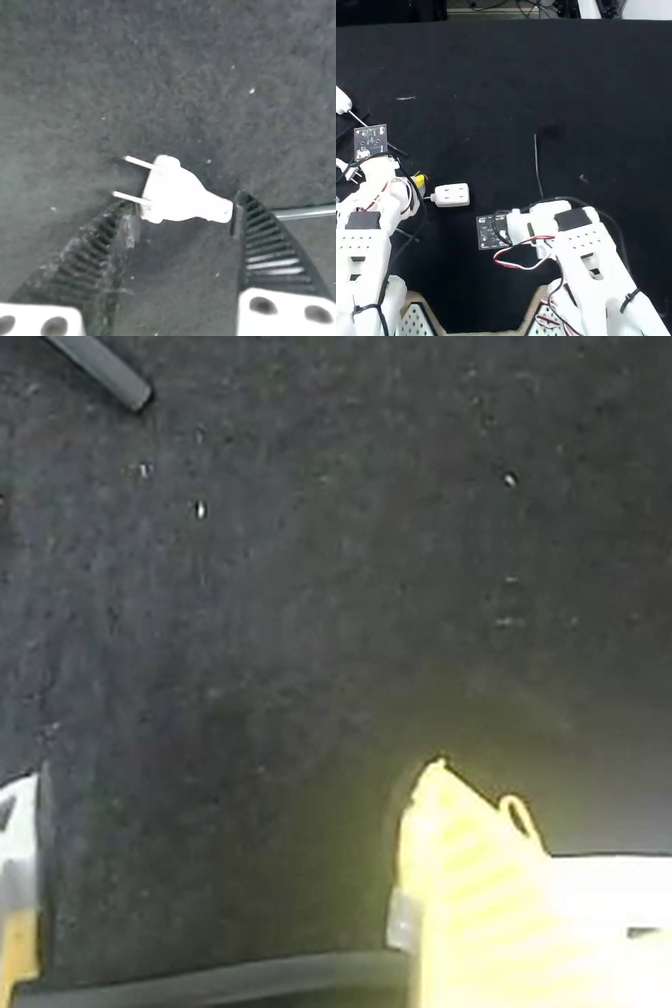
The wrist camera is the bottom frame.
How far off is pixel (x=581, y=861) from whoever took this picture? Somewhere near 162 millimetres.
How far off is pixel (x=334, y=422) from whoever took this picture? Somewhere near 172 millimetres.
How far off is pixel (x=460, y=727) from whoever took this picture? Somewhere near 170 millimetres.
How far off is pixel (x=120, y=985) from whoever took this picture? Somewhere near 156 millimetres.
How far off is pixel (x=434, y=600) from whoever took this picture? Somewhere near 172 millimetres.
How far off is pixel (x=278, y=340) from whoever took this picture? Somewhere near 172 millimetres.
